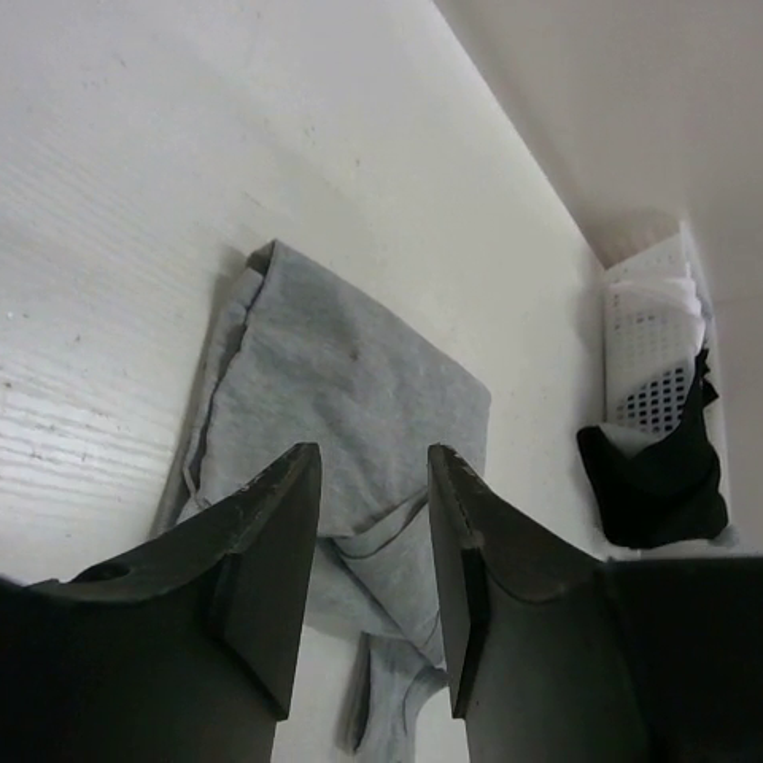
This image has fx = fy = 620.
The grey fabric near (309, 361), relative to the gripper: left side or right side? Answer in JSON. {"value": "left"}
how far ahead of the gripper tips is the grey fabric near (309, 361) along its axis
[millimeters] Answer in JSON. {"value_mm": 108}
